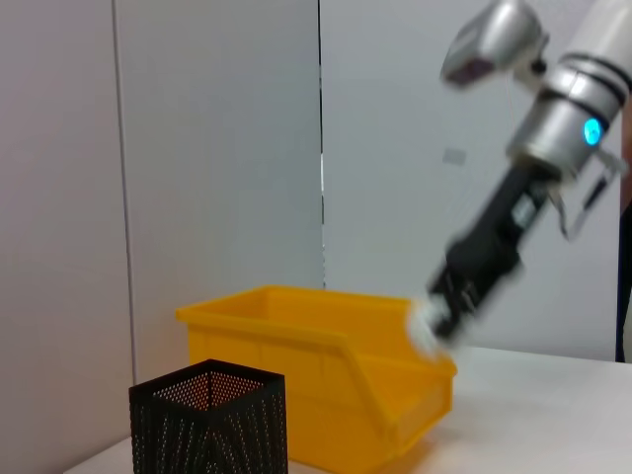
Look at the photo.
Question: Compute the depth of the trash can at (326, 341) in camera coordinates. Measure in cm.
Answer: 46.6 cm.

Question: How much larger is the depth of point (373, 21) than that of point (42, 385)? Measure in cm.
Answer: 37.0 cm.

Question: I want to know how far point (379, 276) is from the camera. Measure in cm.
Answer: 90.8 cm.

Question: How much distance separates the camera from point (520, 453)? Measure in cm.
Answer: 52.6 cm.

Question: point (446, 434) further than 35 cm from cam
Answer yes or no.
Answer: Yes.

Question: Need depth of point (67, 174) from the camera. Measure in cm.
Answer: 50.7 cm.

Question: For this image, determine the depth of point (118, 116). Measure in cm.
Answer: 55.3 cm.

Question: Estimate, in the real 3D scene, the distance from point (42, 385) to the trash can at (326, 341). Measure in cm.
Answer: 23.5 cm.

